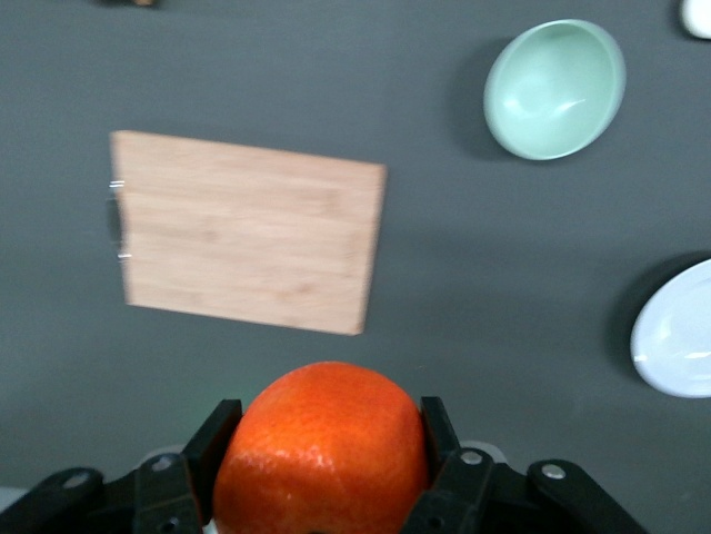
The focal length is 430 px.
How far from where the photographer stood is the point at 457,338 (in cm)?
62.5

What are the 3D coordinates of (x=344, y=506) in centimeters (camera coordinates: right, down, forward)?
(-0.4, 5.9, 10.8)

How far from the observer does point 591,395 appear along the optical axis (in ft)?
2.145

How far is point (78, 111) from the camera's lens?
525 millimetres

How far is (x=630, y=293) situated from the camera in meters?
0.588

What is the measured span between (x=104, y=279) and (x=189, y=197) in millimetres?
191

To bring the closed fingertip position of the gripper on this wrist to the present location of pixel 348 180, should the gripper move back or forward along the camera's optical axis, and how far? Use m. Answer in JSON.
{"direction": "forward", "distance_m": 0.369}

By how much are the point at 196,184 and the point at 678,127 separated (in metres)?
0.588

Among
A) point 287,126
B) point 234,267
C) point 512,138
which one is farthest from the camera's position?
point 234,267

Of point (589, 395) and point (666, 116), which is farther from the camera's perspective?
point (589, 395)

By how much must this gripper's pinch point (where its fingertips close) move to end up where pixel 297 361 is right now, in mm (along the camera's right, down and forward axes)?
(-83, 73, 487)

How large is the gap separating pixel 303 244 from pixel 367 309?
0.431ft

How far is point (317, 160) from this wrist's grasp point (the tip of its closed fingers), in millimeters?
415

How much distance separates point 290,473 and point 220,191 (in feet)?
1.598

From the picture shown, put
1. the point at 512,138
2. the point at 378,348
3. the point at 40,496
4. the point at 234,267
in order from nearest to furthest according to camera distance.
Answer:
the point at 40,496
the point at 512,138
the point at 234,267
the point at 378,348

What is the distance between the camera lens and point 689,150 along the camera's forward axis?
0.514 metres

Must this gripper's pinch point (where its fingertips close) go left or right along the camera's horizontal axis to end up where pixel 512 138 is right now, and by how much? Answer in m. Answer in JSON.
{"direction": "right", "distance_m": 0.184}

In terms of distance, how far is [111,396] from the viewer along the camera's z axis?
2.267ft

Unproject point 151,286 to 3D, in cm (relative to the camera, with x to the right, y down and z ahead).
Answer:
(-29.1, 2.1, 60.2)

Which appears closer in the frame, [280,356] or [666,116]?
[666,116]

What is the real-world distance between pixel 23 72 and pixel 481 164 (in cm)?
56.2

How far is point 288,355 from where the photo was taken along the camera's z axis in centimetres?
64.7

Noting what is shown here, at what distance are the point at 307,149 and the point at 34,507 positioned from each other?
483 millimetres

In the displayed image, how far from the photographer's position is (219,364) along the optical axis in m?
0.658

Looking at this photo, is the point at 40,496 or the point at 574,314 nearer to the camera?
the point at 40,496

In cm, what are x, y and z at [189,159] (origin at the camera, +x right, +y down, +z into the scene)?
(-21.0, -13.9, 53.1)

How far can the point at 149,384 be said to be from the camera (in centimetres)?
67.8
